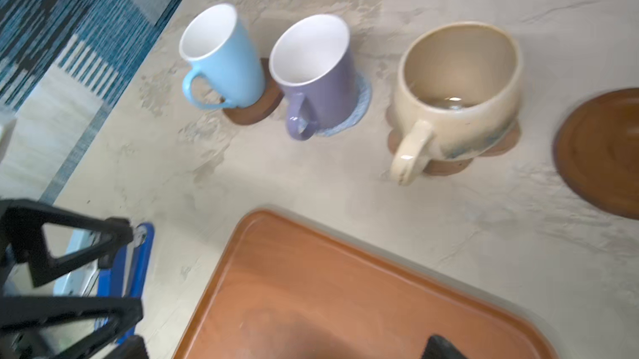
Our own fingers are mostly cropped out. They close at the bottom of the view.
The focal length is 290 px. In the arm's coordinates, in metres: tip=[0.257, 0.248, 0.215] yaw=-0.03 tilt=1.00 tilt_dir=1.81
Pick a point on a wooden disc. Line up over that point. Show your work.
Wooden disc: at (623, 159)
Going straight down, the gripper lands at: (367, 352)
Offset right in the image ~ 0.225 m
Offset up in the image ~ 0.130 m
Image right, in the arm's axes = (cos(yaw), sin(yaw)) = (cos(-0.03), sin(-0.03)) = (1.000, -0.030)
Image up, in the arm's axes = (-sin(yaw), cos(yaw)) = (0.030, 1.000)
Move = offset right * image right + offset up * image up = 0.225 * (1.000, -0.030) + 0.130 * (0.030, 1.000) = (0.229, 0.123) m
Target = tip + move = (0.257, 0.248) + (0.229, 0.123) = (0.486, 0.371) m
Distance to move = sqrt(0.229**2 + 0.123**2) = 0.260 m
Lined up before the move (within 0.02 m)? 0.260 >= 0.02, so no
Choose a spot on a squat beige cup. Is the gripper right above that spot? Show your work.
Squat beige cup: at (459, 76)
Going straight down, the gripper lands at: (367, 352)
Offset right in the image ~ 0.124 m
Offset up in the image ~ 0.220 m
Image right, in the arm's axes = (cos(yaw), sin(yaw)) = (cos(-0.03), sin(-0.03)) = (1.000, -0.030)
Image up, in the arm's axes = (-sin(yaw), cos(yaw)) = (0.030, 1.000)
Move = offset right * image right + offset up * image up = 0.124 * (1.000, -0.030) + 0.220 * (0.030, 1.000) = (0.131, 0.216) m
Target = tip + move = (0.257, 0.248) + (0.131, 0.216) = (0.388, 0.464) m
Distance to move = sqrt(0.131**2 + 0.216**2) = 0.253 m
Lined up (within 0.02 m)? 0.253 >= 0.02, so no
